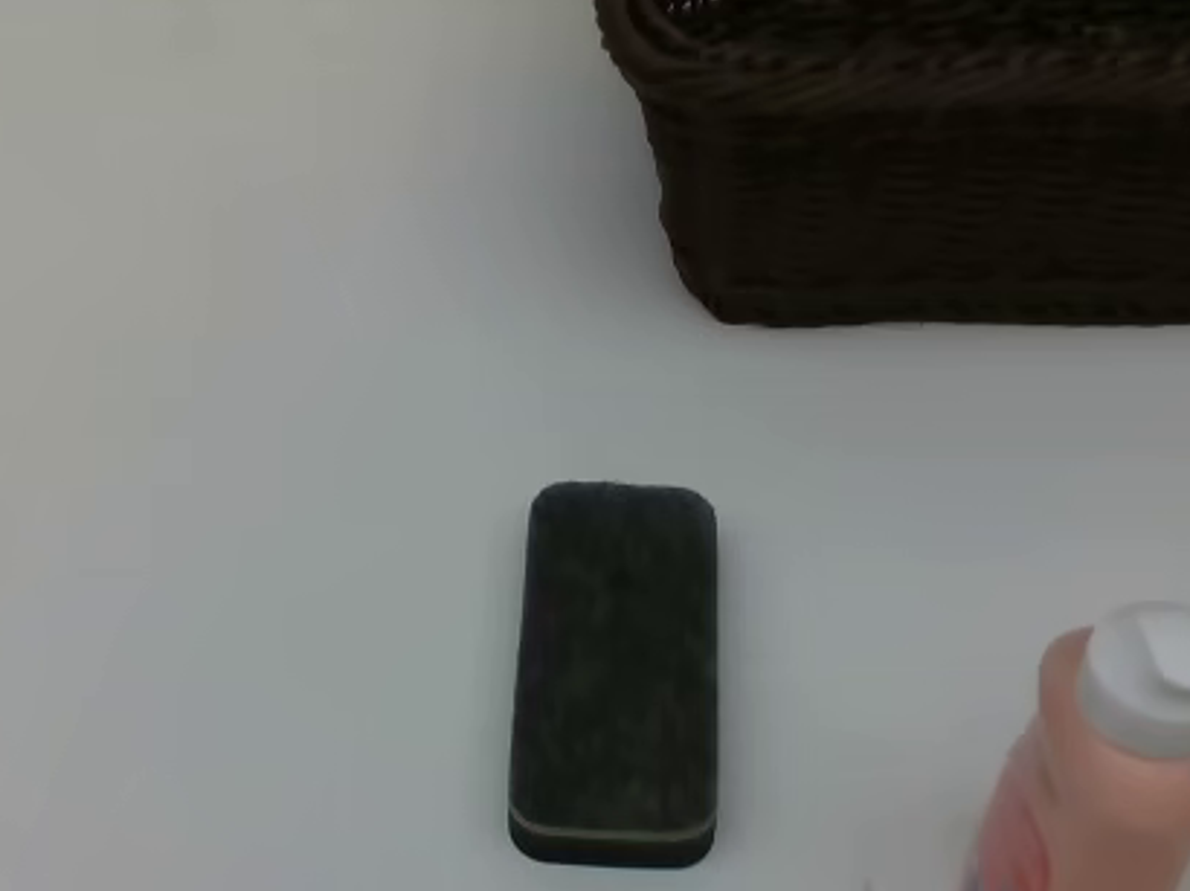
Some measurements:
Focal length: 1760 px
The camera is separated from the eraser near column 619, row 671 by 37.8cm.
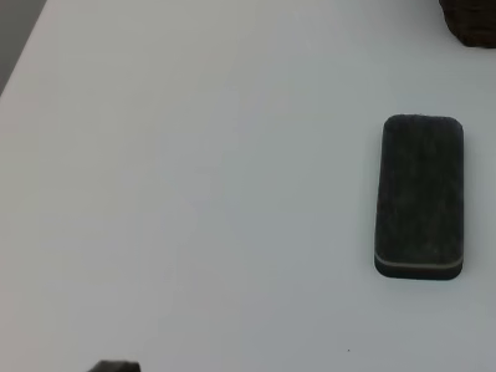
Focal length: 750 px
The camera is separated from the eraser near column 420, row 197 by 37.8cm.
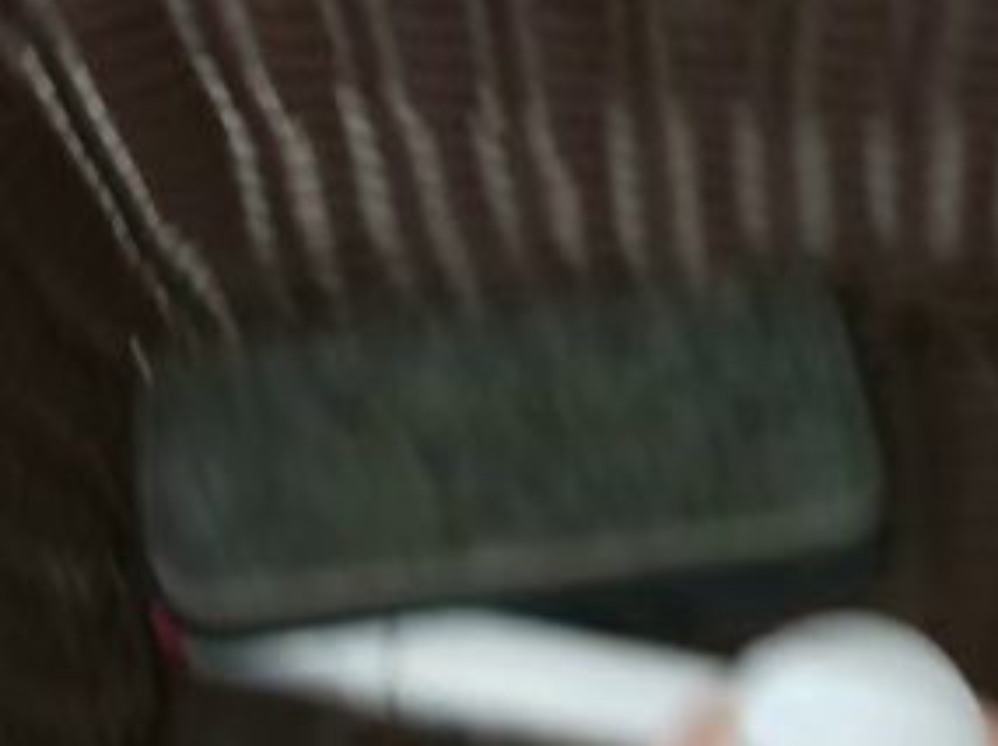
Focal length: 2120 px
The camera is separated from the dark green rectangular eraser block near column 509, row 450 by 37.1cm.
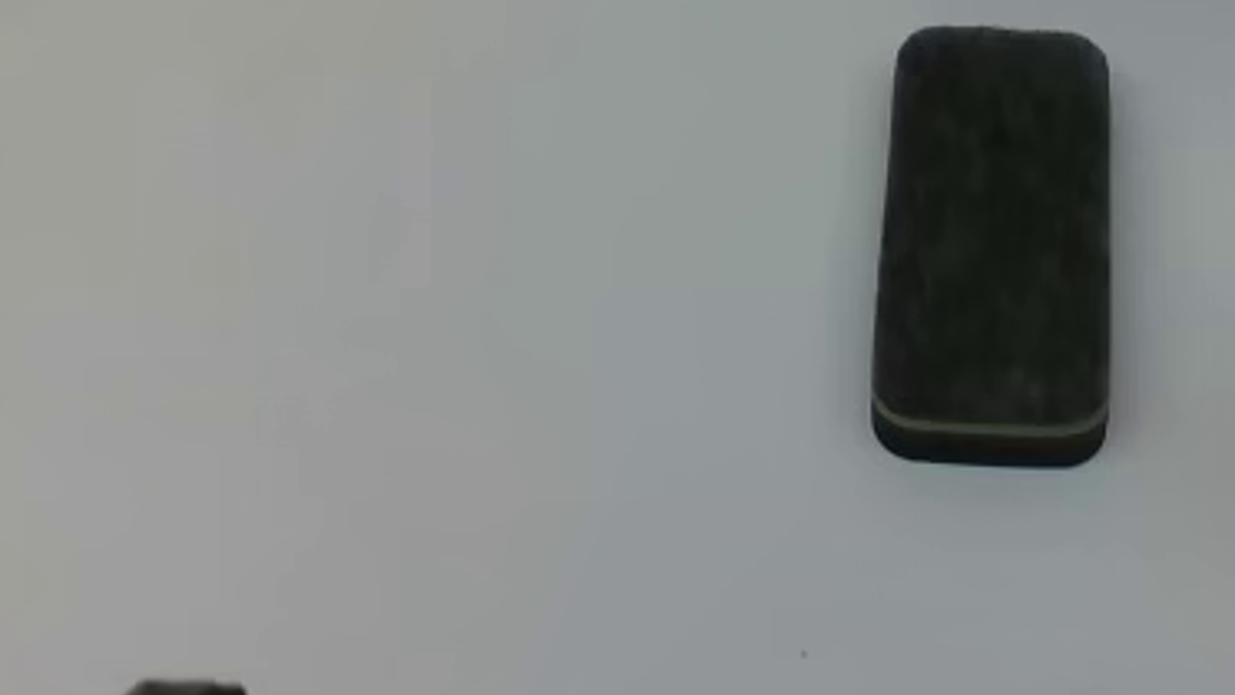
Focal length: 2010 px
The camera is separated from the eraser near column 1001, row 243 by 37.8cm.
